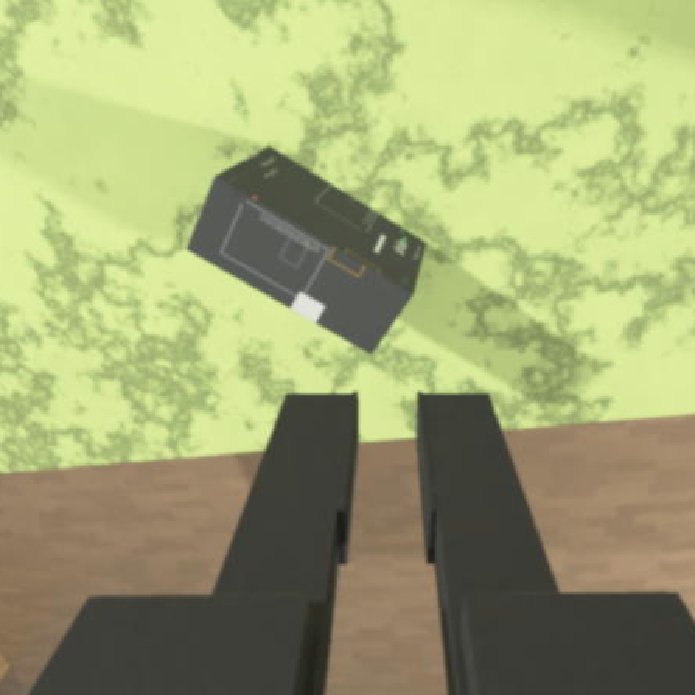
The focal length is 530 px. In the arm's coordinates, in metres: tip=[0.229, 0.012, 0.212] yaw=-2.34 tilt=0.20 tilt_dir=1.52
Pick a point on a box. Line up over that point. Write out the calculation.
Box: pixel (308, 246)
Spot straight below the gripper: (447, 169)
Offset right in the image ≈ -0.063 m
Offset up in the image ≈ -0.024 m
Image right, in the arm's axes = (cos(yaw), sin(yaw)) = (cos(-2.34), sin(-2.34)) = (-0.696, -0.718)
Image up, in the arm's axes = (-sin(yaw), cos(yaw)) = (0.718, -0.696)
Move = offset right * image right + offset up * image up = -0.063 * (-0.696, -0.718) + (-0.024) * (0.718, -0.696) = (0.027, 0.062) m
New position = tip + move = (0.229, 0.012) + (0.027, 0.062) = (0.256, 0.074) m
Length of the move = sqrt(0.027^2 + 0.062^2) = 0.068 m
Lined up before the move (within 0.02 m)? 0.068 >= 0.02, so no
